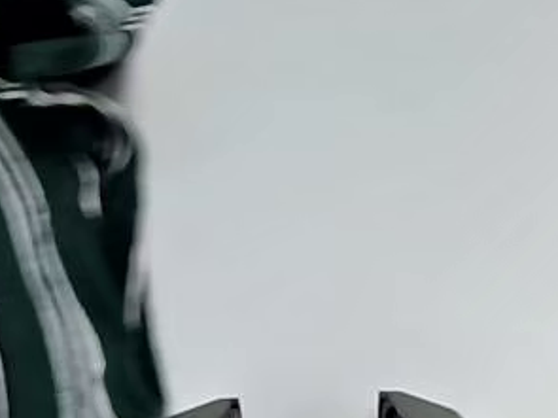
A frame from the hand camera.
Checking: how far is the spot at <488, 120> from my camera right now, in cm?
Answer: Roughly 15.9 cm.
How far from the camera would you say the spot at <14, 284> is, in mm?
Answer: Roughly 155 mm.
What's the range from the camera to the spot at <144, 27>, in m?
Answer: Roughly 0.218 m.
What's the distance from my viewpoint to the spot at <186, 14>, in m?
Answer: Roughly 0.217 m.
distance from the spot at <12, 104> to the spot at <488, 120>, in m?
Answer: Roughly 0.134 m.
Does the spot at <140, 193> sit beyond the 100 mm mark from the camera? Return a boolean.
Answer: True
